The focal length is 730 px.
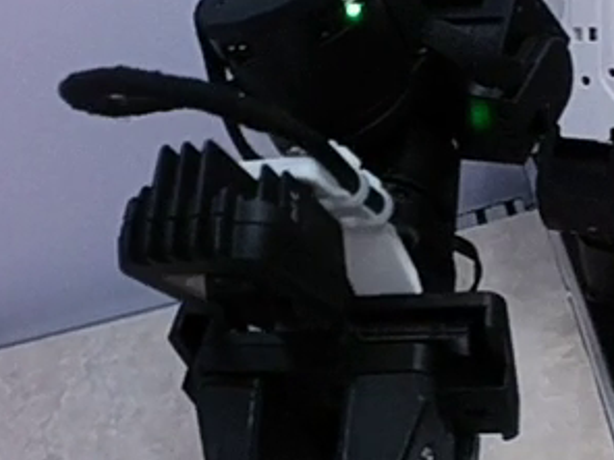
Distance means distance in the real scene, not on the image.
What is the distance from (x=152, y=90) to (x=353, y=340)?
0.282 ft

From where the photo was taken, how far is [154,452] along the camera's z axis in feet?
1.913

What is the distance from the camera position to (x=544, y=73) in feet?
0.883

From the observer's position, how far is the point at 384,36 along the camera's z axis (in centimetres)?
23.2

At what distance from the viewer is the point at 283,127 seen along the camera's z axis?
0.150m

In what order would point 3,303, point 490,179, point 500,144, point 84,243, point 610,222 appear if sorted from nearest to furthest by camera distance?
1. point 500,144
2. point 610,222
3. point 490,179
4. point 84,243
5. point 3,303

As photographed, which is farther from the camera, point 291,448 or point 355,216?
point 291,448

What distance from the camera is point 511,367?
198 mm

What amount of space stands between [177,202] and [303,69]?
10.2cm

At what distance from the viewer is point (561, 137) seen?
0.436 m

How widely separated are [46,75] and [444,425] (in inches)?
23.54

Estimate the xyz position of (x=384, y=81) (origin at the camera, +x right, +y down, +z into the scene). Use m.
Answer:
(0.026, -0.049, 0.238)

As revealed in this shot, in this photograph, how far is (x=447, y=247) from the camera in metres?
0.241

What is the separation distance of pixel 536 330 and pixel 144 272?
446 mm

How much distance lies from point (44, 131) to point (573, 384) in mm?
550

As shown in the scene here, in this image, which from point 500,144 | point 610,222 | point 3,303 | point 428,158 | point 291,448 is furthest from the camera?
point 3,303

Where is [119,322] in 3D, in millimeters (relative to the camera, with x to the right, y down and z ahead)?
(-197, 97, 749)

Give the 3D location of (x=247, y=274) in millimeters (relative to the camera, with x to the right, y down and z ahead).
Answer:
(-11, 9, 140)

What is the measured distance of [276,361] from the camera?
0.644 ft

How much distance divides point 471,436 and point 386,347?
0.052m

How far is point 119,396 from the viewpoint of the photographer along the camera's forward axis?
0.654 meters

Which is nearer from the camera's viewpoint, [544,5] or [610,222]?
[544,5]
